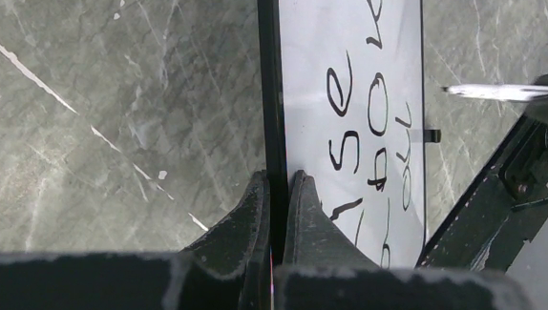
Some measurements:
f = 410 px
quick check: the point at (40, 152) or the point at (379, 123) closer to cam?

point at (379, 123)

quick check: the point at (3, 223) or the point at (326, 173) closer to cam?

point at (326, 173)

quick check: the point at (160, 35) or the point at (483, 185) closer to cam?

point at (160, 35)

